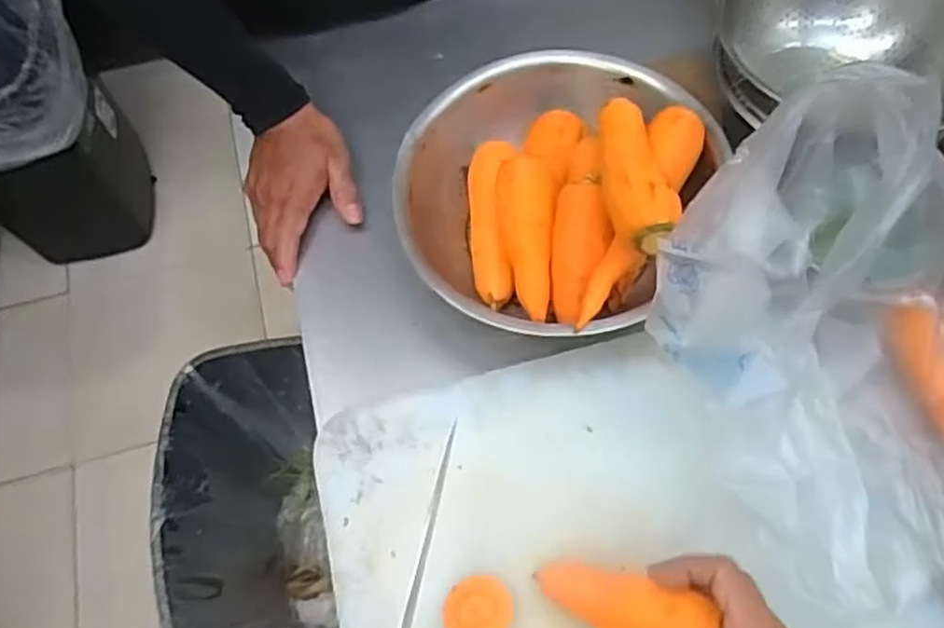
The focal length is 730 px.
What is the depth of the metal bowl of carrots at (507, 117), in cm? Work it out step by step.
Edges: (397, 155), (730, 155)
Physical span ≈ 26.9 cm
Apparent span = 730 - 397 = 333 px
Distance from the camera = focal length × physical span / apparent span = 730 × 26.9 / 333 = 59.0 cm
